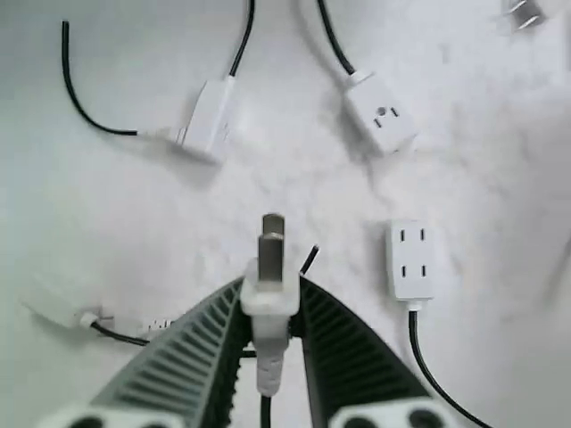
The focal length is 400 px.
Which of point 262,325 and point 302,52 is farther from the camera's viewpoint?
point 302,52

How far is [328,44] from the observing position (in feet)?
0.861

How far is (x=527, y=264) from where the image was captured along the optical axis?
0.253 m

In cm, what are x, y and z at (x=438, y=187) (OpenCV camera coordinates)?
(10.1, -1.4, 25.6)

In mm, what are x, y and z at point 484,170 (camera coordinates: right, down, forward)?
(127, -24, 251)

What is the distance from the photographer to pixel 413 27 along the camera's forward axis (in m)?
0.253

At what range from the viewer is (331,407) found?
8.3 cm

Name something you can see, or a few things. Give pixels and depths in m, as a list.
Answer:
- white two-prong plug [268, 308]: 0.109 m
- two-slot socket [409, 259]: 0.258 m
- grounded socket [382, 113]: 0.251 m

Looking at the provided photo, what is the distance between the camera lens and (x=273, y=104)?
0.268 meters

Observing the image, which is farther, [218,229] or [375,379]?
[218,229]

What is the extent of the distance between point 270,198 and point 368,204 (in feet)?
0.212

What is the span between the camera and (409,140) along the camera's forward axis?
10.05 inches

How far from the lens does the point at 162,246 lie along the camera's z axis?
0.930 feet

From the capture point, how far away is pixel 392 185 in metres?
0.260

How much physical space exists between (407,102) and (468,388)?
0.608 feet

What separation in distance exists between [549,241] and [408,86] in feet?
0.430

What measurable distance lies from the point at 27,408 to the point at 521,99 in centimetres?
40.9
